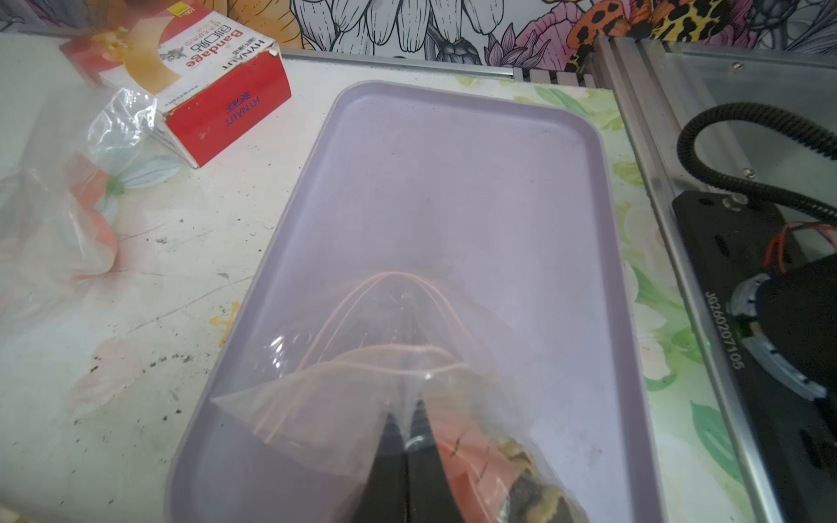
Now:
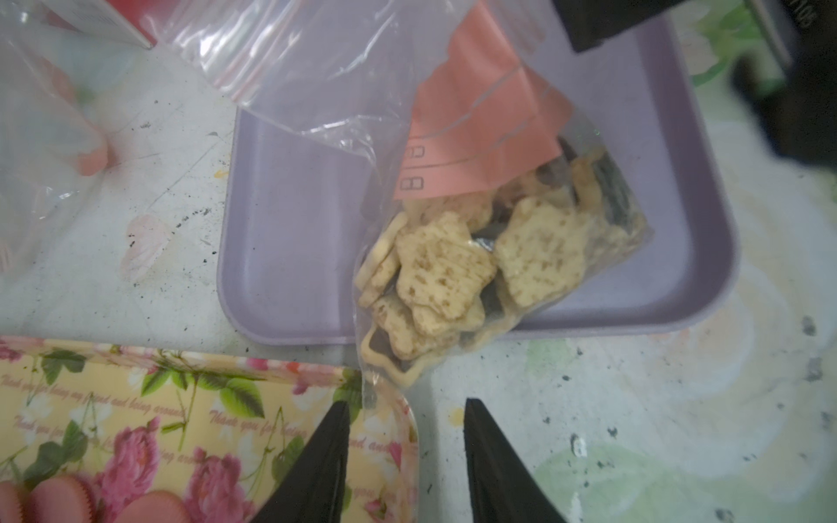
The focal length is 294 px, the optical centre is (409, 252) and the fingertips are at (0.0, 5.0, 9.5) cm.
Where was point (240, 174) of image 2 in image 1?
[239, 336]
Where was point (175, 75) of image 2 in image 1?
[210, 202]
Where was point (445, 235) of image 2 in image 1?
out of view
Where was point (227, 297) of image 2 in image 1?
[174, 489]
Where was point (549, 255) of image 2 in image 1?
out of view
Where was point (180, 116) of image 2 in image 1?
[199, 244]
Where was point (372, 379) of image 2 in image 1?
out of view
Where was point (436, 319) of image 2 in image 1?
out of view
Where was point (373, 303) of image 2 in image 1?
out of view
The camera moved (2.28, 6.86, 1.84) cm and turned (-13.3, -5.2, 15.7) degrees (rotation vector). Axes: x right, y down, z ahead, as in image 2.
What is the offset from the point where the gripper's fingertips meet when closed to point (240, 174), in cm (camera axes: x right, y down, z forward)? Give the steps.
In image 1: (239, 336)
Lens distortion: small
Corrected for the turn = (239, 336) rotated by (13.3, 5.2, -15.7) degrees = (297, 299)
Shift in y = 299 - 174 = 125 px
Pixels from centre = 299 - 252 = 47 px
Depth = (focal length * move down - pixels from centre * move ahead) / shift = (294 * 6.86 - 47 * 1.84) / 125 = (2016.84 - 86.48) / 125 = 1930.36 / 125 = 15.4 cm
Right of the camera: about -8.8 cm
Down from the camera: about -3.8 cm
Offset = (right, down, depth) - fingertips = (-8.8, -3.8, 15.4) - (0.0, 5.0, 9.5) = (-8.8, -8.8, 5.9) cm
If I closed now, would that point be between the fingertips? no
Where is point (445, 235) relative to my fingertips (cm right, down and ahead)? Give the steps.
In image 1: out of view, so can't triangulate
Estimated depth: about 9.4 cm
Right of the camera = (x - centre x) * depth / focal length = (445 - 409) * 9.4 / 294 = 1.2 cm
Down from the camera = (y - centre y) * depth / focal length = (235 - 252) * 9.4 / 294 = -0.5 cm
Offset = (right, down, depth) - fingertips = (1.2, -0.5, 9.4) - (0.0, 5.0, 9.5) = (1.2, -5.5, -0.1) cm
If I closed now, would that point be between the fingertips? no
